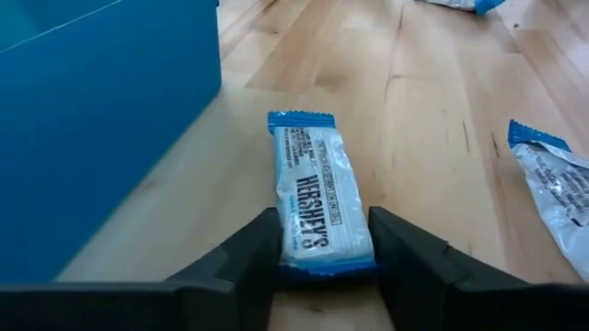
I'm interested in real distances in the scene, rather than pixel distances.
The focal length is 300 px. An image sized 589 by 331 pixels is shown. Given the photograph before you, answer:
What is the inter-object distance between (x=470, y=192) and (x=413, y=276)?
0.067m

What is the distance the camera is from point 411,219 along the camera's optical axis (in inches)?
4.44

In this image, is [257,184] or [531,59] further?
[531,59]

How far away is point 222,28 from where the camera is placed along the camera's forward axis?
0.267m

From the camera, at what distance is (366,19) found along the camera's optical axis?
0.866ft

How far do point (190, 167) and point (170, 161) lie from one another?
0.012 meters

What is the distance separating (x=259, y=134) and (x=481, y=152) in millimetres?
107

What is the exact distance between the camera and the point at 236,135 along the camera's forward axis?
155 mm

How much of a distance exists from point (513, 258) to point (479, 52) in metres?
0.166

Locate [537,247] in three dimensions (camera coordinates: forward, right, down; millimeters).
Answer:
(102, 83, 27)

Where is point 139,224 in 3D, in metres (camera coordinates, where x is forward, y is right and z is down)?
(0.117, -0.062, 0.022)

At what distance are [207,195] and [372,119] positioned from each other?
9.2cm

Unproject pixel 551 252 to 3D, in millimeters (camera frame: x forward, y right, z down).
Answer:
(100, 86, 29)

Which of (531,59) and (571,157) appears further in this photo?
(531,59)

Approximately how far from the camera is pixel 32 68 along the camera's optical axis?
0.080 meters

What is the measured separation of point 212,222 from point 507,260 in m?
0.106

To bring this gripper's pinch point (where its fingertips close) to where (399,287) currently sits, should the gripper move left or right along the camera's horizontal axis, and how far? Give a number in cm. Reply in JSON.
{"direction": "right", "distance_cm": 1.7}

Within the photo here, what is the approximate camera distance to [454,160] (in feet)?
0.439

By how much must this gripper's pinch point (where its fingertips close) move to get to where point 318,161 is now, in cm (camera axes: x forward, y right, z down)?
(0.9, -0.1, -2.2)

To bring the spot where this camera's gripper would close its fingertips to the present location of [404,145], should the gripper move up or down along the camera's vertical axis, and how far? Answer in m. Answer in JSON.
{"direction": "up", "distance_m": 0.030}

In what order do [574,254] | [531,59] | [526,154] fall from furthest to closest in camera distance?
1. [531,59]
2. [526,154]
3. [574,254]

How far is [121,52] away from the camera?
0.351 feet

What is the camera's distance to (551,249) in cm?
10.1

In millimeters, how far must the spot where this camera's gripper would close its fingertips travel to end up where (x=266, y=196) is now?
28

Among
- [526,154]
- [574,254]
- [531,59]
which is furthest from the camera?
[531,59]

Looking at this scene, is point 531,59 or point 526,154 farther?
point 531,59

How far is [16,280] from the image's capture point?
0.090 metres
